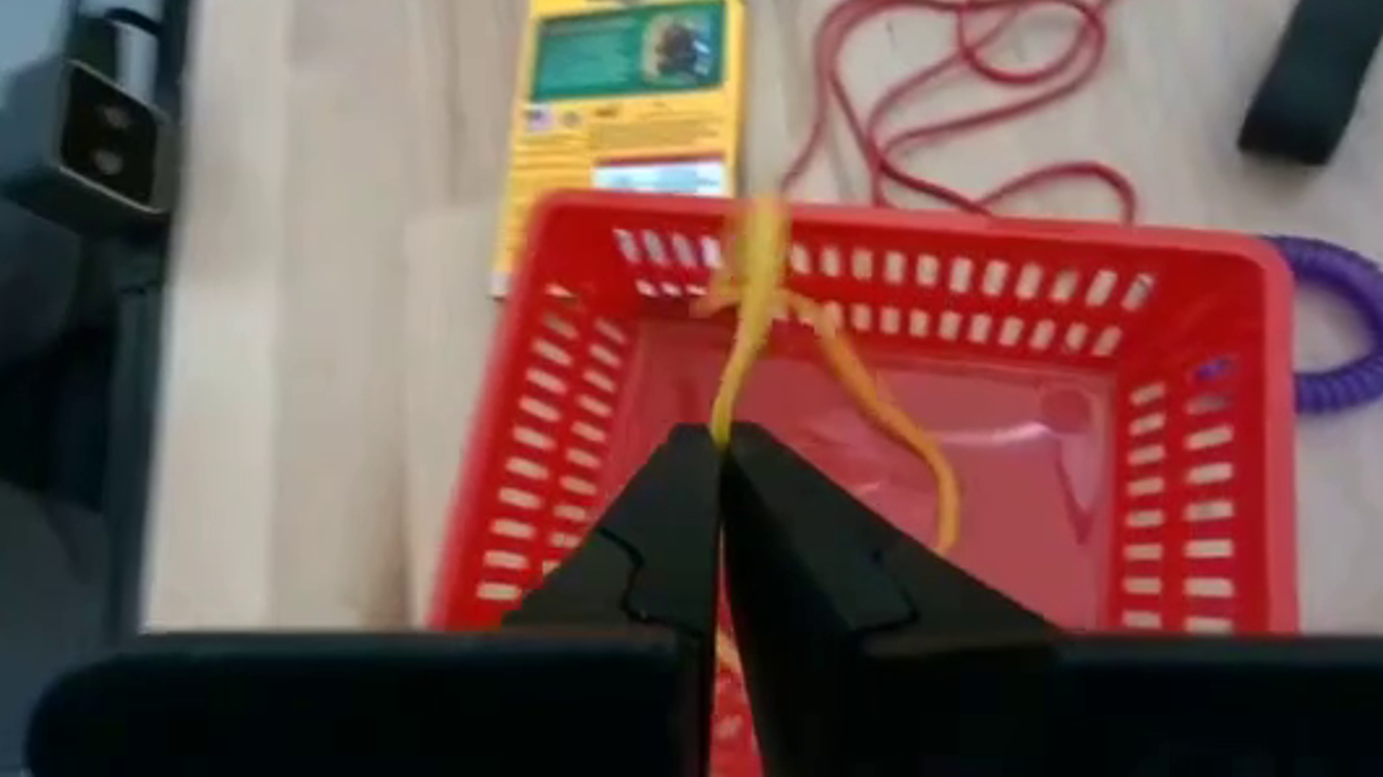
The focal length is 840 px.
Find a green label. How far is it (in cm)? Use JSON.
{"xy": [622, 50], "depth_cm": 26.1}
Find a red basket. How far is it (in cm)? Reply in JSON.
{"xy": [1076, 342], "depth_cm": 20.0}
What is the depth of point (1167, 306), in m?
0.173
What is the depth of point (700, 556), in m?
0.068
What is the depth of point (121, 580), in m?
0.261
